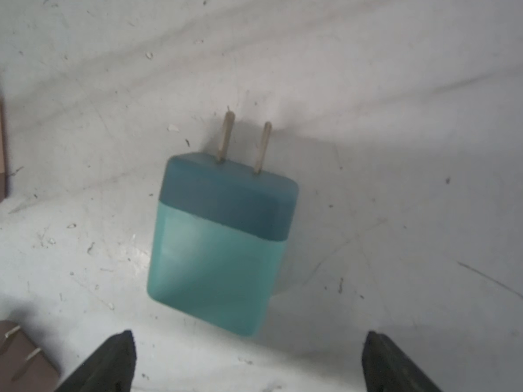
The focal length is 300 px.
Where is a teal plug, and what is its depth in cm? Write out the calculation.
Pixel: (225, 210)
Edge pixels: (158, 204), (288, 236)
Span in the image = √((288 - 158)² + (236 - 204)²) = 134 px
Actual span ≈ 4.1 cm
Distance from the camera = focal length · actual span / span in the image = 300 · 4.1 / 134 = 9.2 cm
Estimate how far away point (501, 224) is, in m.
0.094
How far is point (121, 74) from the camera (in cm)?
11.6
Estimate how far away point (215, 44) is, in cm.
10.7
